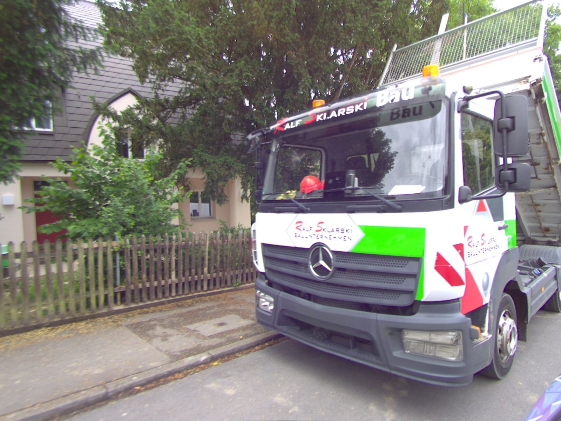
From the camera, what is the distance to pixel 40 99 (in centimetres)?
444

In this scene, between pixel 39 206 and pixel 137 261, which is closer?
pixel 137 261

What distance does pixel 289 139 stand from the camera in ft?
12.9

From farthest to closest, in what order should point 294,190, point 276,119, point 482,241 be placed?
point 482,241 > point 276,119 > point 294,190

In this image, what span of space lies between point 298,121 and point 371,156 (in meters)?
1.40

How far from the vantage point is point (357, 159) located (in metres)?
4.46

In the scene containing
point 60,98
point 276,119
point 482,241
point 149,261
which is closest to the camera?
point 276,119

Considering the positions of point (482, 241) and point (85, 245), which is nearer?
point (85, 245)

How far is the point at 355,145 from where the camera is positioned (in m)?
4.64

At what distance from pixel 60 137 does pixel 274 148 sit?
416 inches

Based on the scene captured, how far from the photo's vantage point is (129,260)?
4.93m

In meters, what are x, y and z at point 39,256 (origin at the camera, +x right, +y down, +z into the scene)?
(-2.86, 0.52, 4.20)

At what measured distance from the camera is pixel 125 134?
7884 millimetres

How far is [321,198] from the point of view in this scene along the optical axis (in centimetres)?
312

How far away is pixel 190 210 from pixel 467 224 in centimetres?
1323

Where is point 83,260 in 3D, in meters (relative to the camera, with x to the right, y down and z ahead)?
(-2.52, 0.62, 4.54)

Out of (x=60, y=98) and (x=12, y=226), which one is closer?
(x=60, y=98)

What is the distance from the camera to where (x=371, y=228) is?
272 centimetres

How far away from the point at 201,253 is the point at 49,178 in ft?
9.85

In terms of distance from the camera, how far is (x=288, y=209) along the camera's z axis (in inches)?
135

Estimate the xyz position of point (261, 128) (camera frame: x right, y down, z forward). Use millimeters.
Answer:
(-206, -859, 3790)

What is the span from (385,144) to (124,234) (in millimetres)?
4043

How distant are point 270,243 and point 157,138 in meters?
5.13
